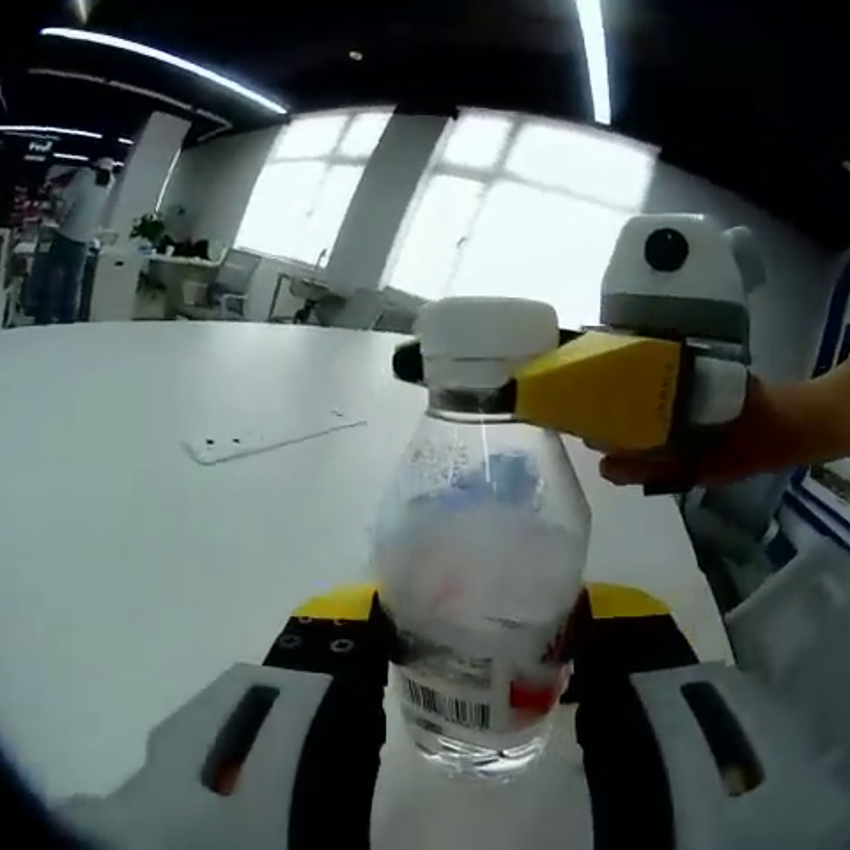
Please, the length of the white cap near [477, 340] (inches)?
1.1 inches
